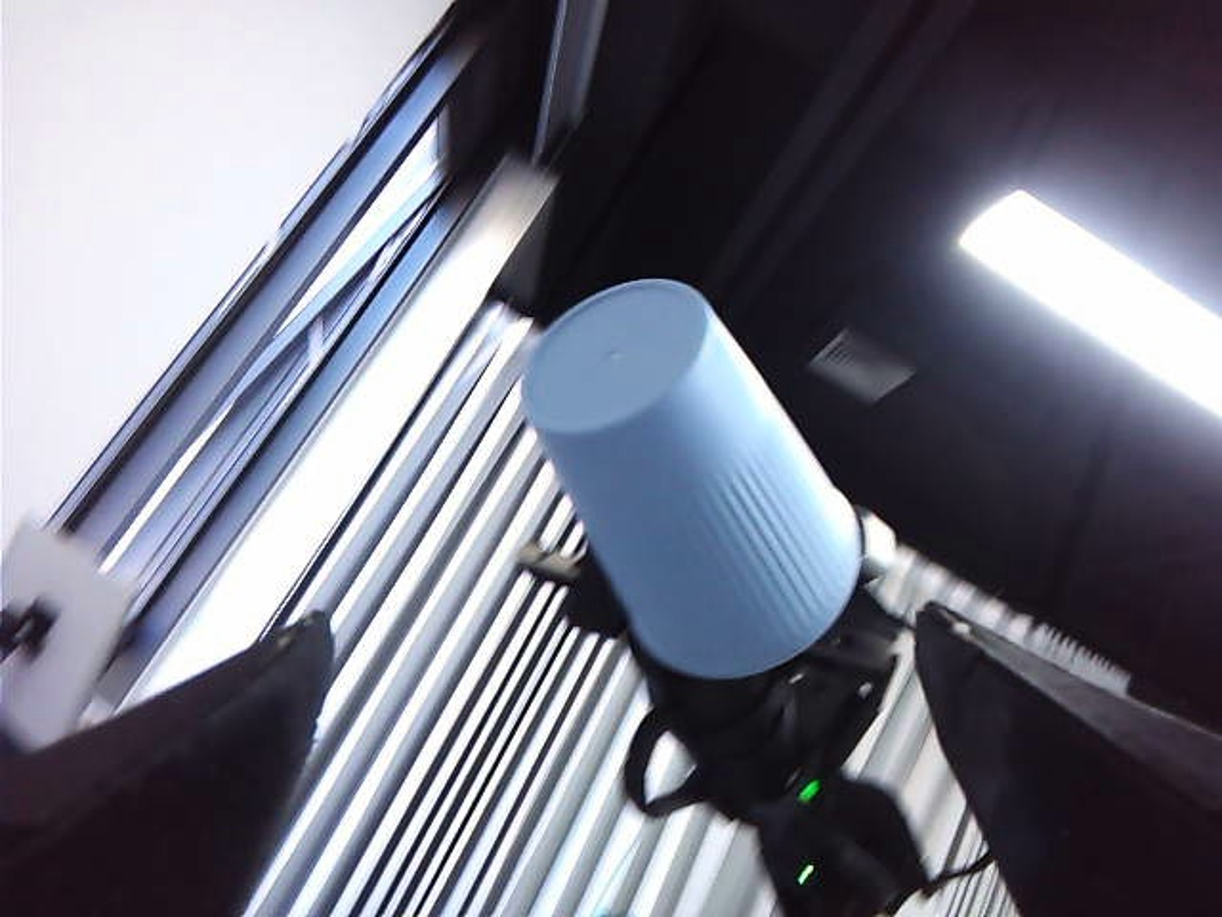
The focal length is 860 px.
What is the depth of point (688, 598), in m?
0.272
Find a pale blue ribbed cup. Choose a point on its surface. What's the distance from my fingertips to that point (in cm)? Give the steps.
Where the fingertips would meet: at (624, 634), depth ≈ 13.3 cm
Pale blue ribbed cup: at (722, 533), depth ≈ 26.1 cm
Forward = object depth - fingertip depth = 26.1 - 13.3 = 12.8 cm
Right of the fingertips ≈ 2.9 cm
Down from the fingertips ≈ -0.4 cm
Distance = √(forward² + right² + down²) = √(12.8² + 2.9² + (-0.4)²) = 13.1 cm
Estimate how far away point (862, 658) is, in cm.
32.1
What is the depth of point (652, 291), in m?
0.276
